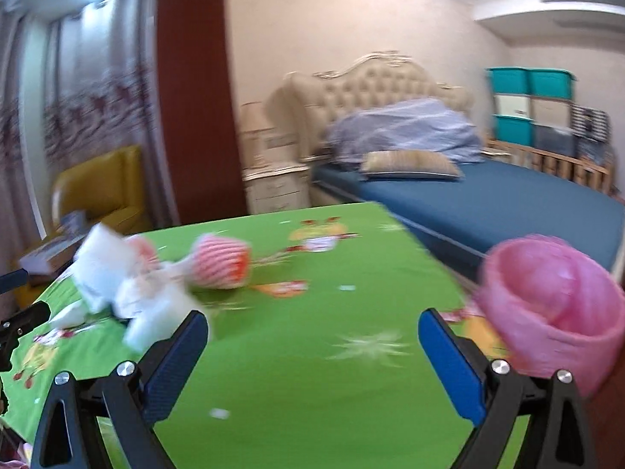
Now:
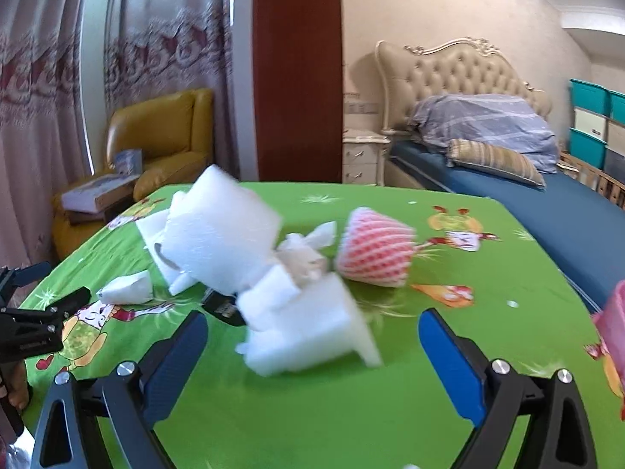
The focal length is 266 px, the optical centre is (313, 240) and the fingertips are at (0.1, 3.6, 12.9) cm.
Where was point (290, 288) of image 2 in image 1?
[140, 298]
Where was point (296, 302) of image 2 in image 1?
[148, 307]
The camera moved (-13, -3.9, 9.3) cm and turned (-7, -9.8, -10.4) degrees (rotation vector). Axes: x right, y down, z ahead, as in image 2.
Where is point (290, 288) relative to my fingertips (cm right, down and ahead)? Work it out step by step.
Same point in image 1: (140, 298)
Lens distortion: too large to triangulate
Estimated depth ~ 15.4 cm
Right of the camera = (x - centre x) * depth / focal length = (290 - 313) * 15.4 / 266 = -1.3 cm
Down from the camera = (y - centre y) * depth / focal length = (288 - 240) * 15.4 / 266 = 2.8 cm
Offset = (right, down, depth) - fingertips = (-1.3, 2.8, 15.4) - (0.1, 3.6, 12.9) = (-1.4, -0.8, 2.5) cm
If I closed now, would that point be between the fingertips? no
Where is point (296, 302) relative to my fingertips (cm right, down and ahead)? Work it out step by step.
Same point in image 1: (148, 307)
Lens distortion: too large to triangulate
Estimated depth ~ 18.7 cm
Right of the camera = (x - centre x) * depth / focal length = (296 - 313) * 18.7 / 266 = -1.2 cm
Down from the camera = (y - centre y) * depth / focal length = (302 - 240) * 18.7 / 266 = 4.4 cm
Offset = (right, down, depth) - fingertips = (-1.2, 4.4, 18.7) - (0.1, 3.6, 12.9) = (-1.3, 0.8, 5.8) cm
If I closed now, would that point be between the fingertips? no
